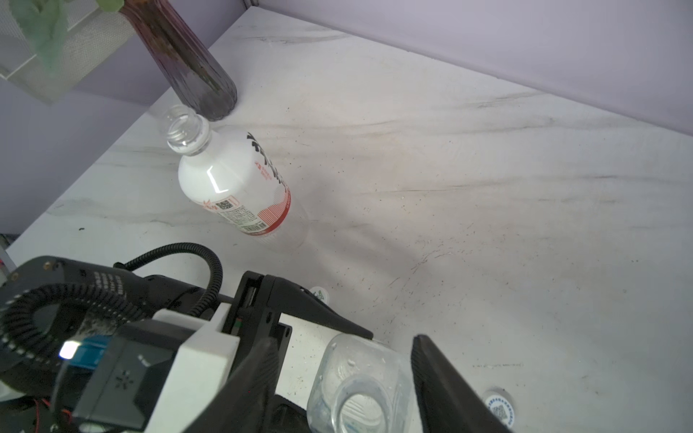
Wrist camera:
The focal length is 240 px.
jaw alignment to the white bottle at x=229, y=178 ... Left 3.6 inches / up 0.9 inches
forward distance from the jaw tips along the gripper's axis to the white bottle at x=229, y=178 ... 4.8 inches
